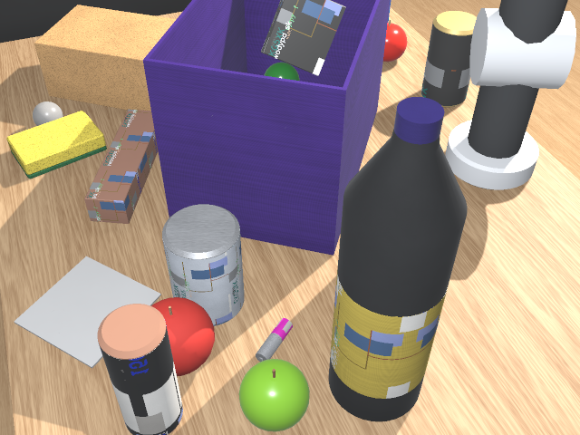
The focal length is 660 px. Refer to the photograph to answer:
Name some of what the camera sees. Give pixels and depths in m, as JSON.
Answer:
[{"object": "ball", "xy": [46, 112], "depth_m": 0.892}, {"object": "can", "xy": [141, 369], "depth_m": 0.510}, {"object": "box", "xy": [123, 169], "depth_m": 0.802}]

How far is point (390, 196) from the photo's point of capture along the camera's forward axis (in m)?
0.438

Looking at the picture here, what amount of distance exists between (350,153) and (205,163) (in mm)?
159

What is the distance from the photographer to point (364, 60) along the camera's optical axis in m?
0.697

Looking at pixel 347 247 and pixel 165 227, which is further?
pixel 165 227

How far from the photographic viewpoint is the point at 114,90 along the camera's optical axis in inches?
36.94

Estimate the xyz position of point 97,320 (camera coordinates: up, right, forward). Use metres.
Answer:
(-0.106, -0.199, 0.681)

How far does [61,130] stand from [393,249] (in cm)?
58.8

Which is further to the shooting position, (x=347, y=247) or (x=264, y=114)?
(x=264, y=114)

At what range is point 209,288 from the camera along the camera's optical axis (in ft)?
2.079

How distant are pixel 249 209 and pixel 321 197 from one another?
8.9cm

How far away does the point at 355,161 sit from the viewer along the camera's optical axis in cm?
79.9

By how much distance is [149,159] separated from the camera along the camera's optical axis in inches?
33.58

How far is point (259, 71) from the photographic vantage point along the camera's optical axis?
0.965m

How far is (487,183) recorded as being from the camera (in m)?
0.826

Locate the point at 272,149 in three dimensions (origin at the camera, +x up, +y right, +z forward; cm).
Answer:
(6.9, -1.8, 67.1)

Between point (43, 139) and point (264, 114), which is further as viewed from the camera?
point (43, 139)

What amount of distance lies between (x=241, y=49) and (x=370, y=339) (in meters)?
0.537
